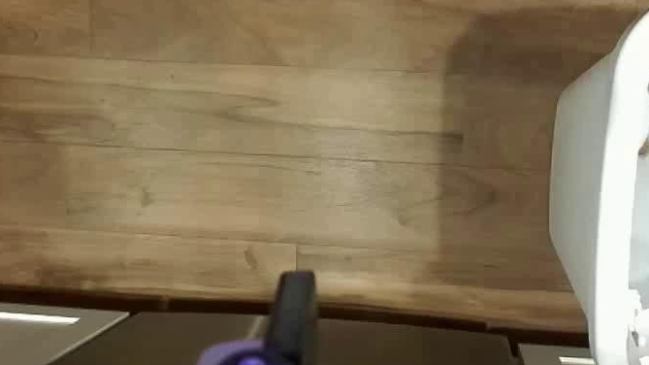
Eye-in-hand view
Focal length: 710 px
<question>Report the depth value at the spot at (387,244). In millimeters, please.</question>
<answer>roughly 1234 mm</answer>
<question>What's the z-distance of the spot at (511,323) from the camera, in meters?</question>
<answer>roughly 1.207 m</answer>
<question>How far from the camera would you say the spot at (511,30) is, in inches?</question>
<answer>roughly 45.9 in</answer>
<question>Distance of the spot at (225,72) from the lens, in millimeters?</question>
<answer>roughly 1258 mm</answer>
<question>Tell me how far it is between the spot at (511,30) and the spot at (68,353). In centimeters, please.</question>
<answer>roughly 83.4 cm</answer>
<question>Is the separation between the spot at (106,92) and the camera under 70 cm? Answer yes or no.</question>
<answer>no</answer>
